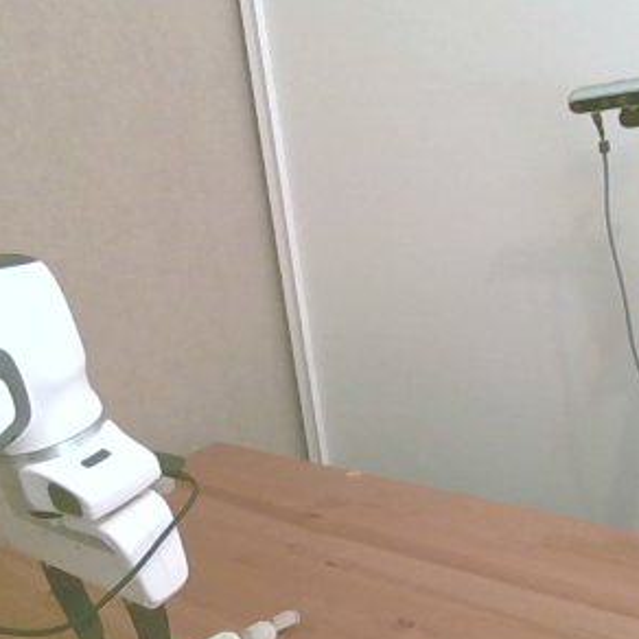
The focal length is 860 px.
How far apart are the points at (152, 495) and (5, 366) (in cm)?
13.7
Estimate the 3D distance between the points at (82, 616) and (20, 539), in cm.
8.3
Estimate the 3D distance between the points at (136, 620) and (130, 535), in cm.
9.9
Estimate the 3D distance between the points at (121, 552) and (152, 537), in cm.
2.3
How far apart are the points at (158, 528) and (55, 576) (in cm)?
16.7
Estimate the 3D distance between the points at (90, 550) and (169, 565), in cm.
6.8
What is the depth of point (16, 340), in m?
0.572
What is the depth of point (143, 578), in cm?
59.7
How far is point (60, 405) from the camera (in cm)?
60.2
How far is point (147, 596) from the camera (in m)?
0.607
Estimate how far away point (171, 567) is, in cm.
61.3
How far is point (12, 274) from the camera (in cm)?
57.2
